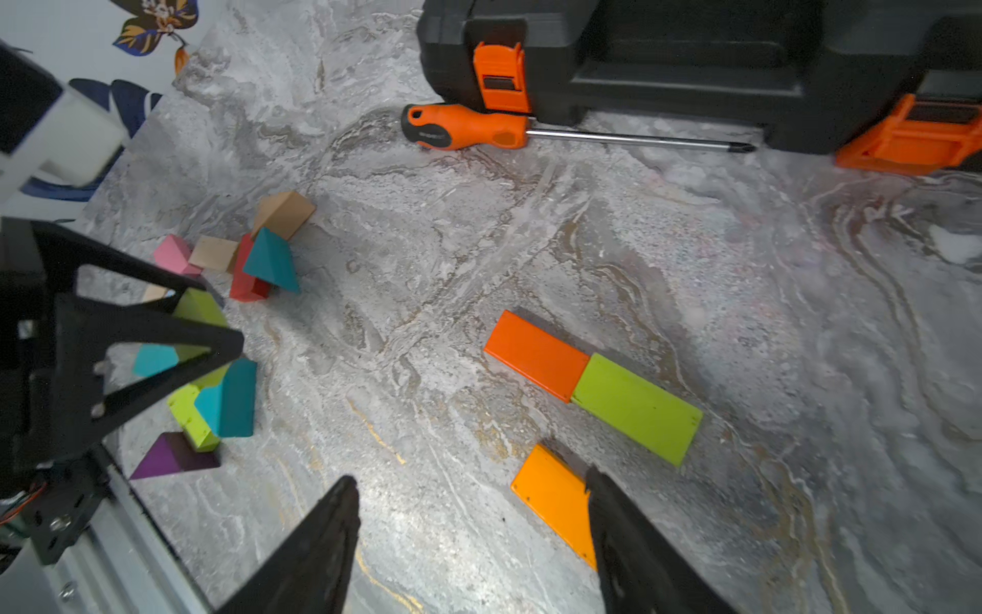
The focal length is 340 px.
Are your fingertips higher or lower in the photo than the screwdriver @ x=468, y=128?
lower
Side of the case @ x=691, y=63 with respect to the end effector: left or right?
right
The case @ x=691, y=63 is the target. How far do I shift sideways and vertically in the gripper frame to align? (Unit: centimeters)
13.3 centimeters to the right, then 11.5 centimeters up
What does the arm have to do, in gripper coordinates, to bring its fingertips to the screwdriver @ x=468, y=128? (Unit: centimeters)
0.9 centimeters to the left, then 8.0 centimeters up, then 23.7 centimeters forward
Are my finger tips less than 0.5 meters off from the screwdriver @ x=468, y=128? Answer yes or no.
yes
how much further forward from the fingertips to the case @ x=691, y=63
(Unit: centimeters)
approx. 19.1 centimeters
